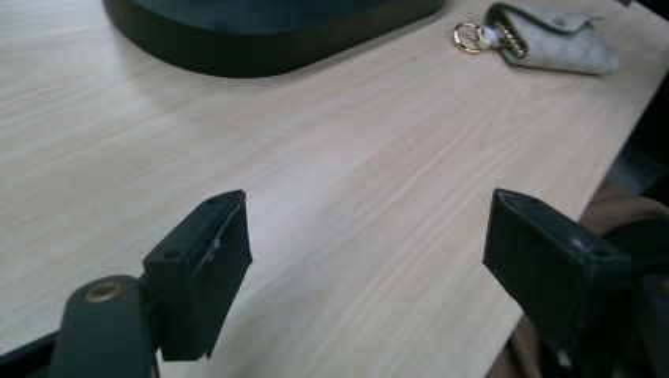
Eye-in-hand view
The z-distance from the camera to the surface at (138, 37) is 18.5 cm.
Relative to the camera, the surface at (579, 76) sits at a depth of 29.5 cm.
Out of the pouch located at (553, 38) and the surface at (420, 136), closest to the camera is the surface at (420, 136).
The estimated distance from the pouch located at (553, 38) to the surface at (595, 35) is 6.3 cm.
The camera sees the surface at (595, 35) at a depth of 29.7 cm.
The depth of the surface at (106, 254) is 13.1 cm.
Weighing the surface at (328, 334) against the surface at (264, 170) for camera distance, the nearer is the surface at (328, 334).
